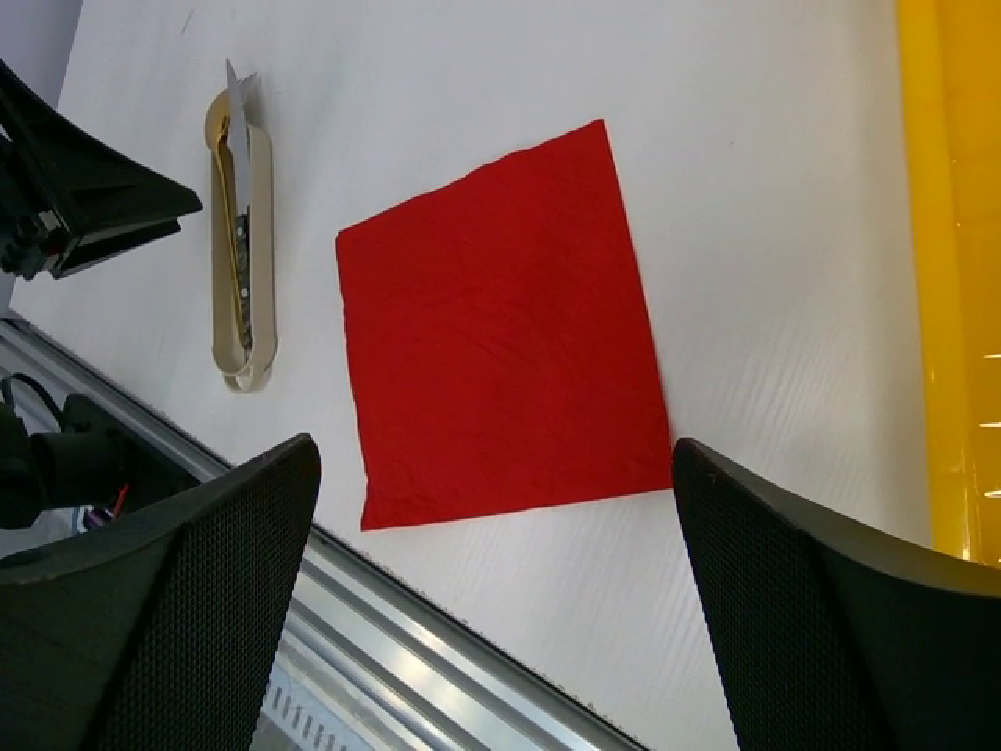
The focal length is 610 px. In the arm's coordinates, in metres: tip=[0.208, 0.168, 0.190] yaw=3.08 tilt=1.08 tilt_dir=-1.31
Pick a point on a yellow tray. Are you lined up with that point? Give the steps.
Yellow tray: at (972, 133)
Going straight down, the gripper lands at: (679, 447)
Offset right in the picture ≈ 0.124 m
Offset up in the picture ≈ 0.129 m
Picture right, in the arm's axes = (cos(yaw), sin(yaw)) = (cos(3.08), sin(3.08)) = (-0.998, 0.062)
Picture up, in the arm's axes = (-sin(yaw), cos(yaw)) = (-0.062, -0.998)
Move = offset right × picture right + offset up × picture up = 0.124 × (-0.998, 0.062) + 0.129 × (-0.062, -0.998) = (-0.132, -0.121) m
New position = tip + move = (0.208, 0.168) + (-0.132, -0.121) = (0.076, 0.047) m
Length of the move = √((-0.132)² + (-0.121)²) = 0.179 m
Lined up (within 0.02 m)? 0.179 ≥ 0.02, so no
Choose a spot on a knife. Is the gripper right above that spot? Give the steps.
Knife: at (238, 144)
Going straight down, the gripper lands at: (679, 447)
Offset right in the picture ≈ -0.314 m
Offset up in the picture ≈ 0.221 m
Picture right, in the arm's axes = (cos(yaw), sin(yaw)) = (cos(3.08), sin(3.08)) = (-0.998, 0.062)
Picture up, in the arm's axes = (-sin(yaw), cos(yaw)) = (-0.062, -0.998)
Move = offset right × picture right + offset up × picture up = -0.314 × (-0.998, 0.062) + 0.221 × (-0.062, -0.998) = (0.300, -0.240) m
New position = tip + move = (0.208, 0.168) + (0.300, -0.240) = (0.508, -0.072) m
Length of the move = √(0.300² + (-0.240)²) = 0.384 m
Lined up (within 0.02 m)? 0.384 ≥ 0.02, so no
